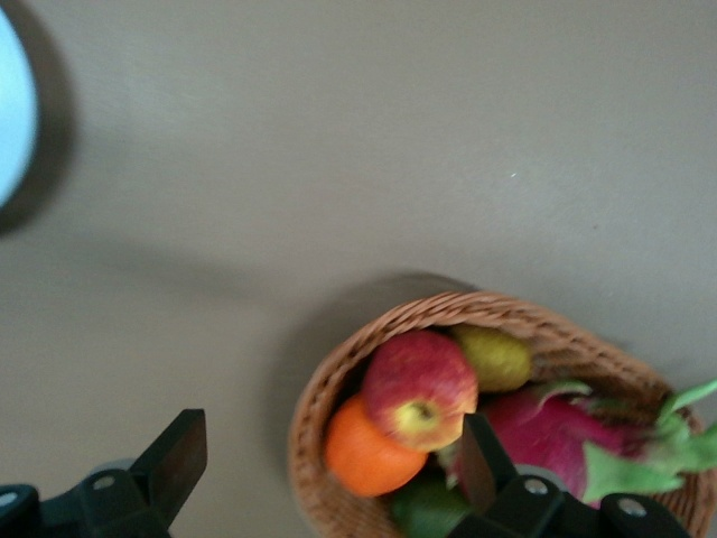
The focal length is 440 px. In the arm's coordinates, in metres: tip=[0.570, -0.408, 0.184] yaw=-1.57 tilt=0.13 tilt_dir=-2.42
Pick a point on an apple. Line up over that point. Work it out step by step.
Apple: at (419, 387)
Where the gripper would land: (329, 308)
Gap right in the image ≈ 0.051 m
Gap up in the image ≈ -0.022 m
Image right, in the arm's axes = (cos(yaw), sin(yaw)) = (cos(-1.57), sin(-1.57)) = (0.001, -1.000)
Image up, in the arm's axes = (-sin(yaw), cos(yaw)) = (1.000, 0.001)
Move = gap right × image right + gap up × image up = 0.051 × (0.001, -1.000) + (-0.022) × (1.000, 0.001) = (-0.022, -0.051) m
New position = tip + move = (0.570, -0.408) + (-0.022, -0.051) = (0.548, -0.459) m
Distance to move = √((-0.022)² + (-0.051)²) = 0.056 m
Lined up before the move (within 0.02 m)? 0.056 ≥ 0.02, so no
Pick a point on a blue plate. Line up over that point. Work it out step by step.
Blue plate: at (18, 95)
Where the gripper would land: (329, 308)
Gap right in the image ≈ -0.201 m
Gap up in the image ≈ 0.158 m
Image right, in the arm's axes = (cos(yaw), sin(yaw)) = (cos(-1.57), sin(-1.57)) = (0.001, -1.000)
Image up, in the arm's axes = (-sin(yaw), cos(yaw)) = (1.000, 0.001)
Move = gap right × image right + gap up × image up = -0.201 × (0.001, -1.000) + 0.158 × (1.000, 0.001) = (0.158, 0.201) m
New position = tip + move = (0.570, -0.408) + (0.158, 0.201) = (0.728, -0.207) m
Distance to move = √(0.158² + 0.201²) = 0.256 m
Lined up before the move (within 0.02 m)? 0.256 ≥ 0.02, so no
